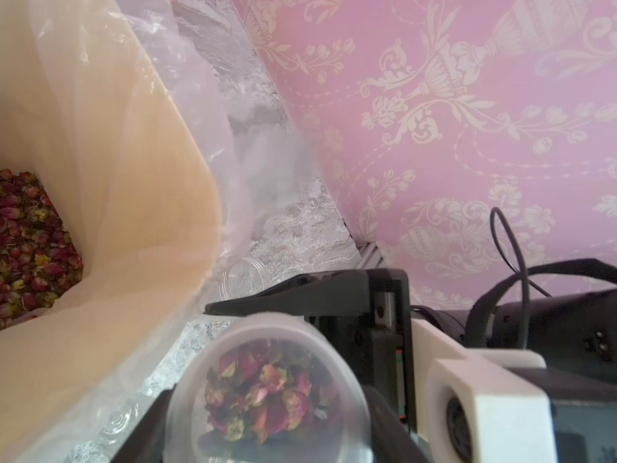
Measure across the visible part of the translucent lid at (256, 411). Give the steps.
Actual span: about 5.2 cm
Edge pixels: (167, 411), (367, 411)
Apparent span = 367 - 167 = 200 px
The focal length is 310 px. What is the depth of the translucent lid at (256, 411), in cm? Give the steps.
Distance from the camera = focal length * actual span / apparent span = 310 * 5.2 / 200 = 8.1 cm
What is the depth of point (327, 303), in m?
0.155
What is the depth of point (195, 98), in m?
0.169
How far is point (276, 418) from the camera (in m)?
0.082
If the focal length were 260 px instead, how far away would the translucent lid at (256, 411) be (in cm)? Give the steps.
Distance from the camera = focal length * actual span / apparent span = 260 * 5.2 / 200 = 6.8 cm
